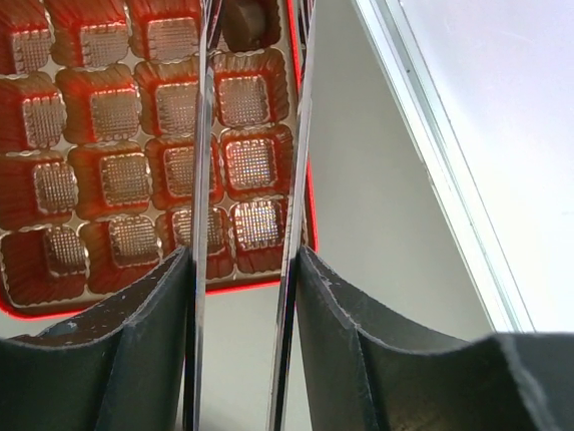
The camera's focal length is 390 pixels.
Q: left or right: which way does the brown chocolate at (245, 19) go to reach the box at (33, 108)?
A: left
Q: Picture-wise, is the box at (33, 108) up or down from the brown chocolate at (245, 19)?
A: down
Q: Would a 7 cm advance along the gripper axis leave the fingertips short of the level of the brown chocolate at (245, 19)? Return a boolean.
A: True
